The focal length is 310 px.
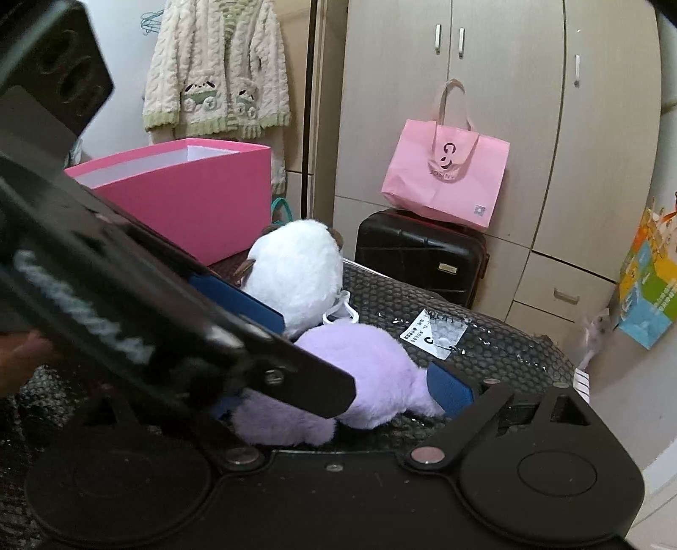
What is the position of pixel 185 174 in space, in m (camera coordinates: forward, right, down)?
(0.240, -0.129, -0.104)

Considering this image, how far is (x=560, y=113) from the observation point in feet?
1.979

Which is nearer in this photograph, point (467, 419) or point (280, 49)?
point (467, 419)

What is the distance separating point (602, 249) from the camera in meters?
0.698

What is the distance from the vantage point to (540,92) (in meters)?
0.606

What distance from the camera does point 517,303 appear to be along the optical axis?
3.064ft

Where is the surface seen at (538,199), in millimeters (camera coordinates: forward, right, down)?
(758, 603, -277)

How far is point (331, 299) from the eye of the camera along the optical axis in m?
0.214

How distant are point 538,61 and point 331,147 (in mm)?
855

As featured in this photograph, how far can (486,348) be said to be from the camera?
0.223 m

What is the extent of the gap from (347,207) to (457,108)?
519 millimetres

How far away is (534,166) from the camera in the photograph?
0.720 metres

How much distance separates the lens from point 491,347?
0.224 m

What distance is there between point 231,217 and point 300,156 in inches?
41.71

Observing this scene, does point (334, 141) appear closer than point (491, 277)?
No

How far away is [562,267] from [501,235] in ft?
0.759

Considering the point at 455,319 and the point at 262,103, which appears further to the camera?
the point at 262,103

